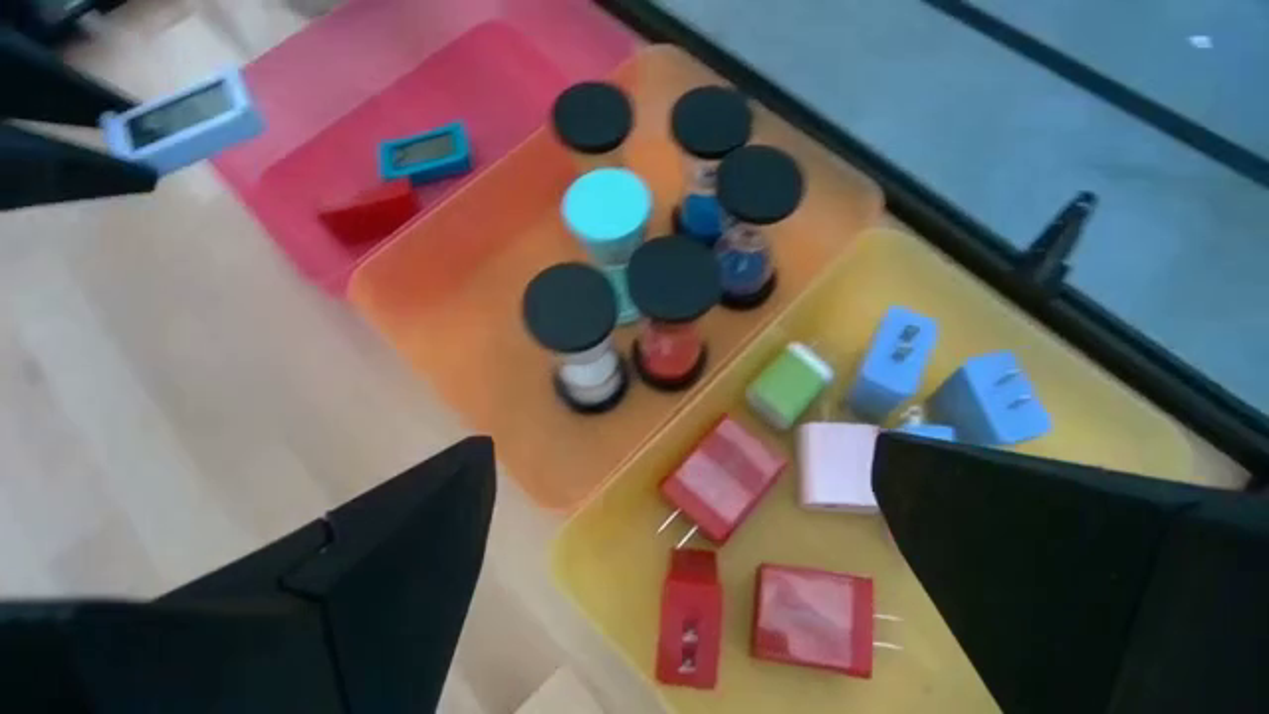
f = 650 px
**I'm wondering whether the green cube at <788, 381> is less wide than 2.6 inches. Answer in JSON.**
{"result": true}

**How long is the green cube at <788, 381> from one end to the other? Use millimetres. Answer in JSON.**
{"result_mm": 46}

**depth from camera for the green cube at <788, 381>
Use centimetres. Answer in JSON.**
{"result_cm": 35.3}

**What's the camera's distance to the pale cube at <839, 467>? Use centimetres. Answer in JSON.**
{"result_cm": 33.8}

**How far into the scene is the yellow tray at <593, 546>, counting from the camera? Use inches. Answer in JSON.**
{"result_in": 14.0}

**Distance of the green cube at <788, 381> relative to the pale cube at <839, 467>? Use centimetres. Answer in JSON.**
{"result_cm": 5.2}

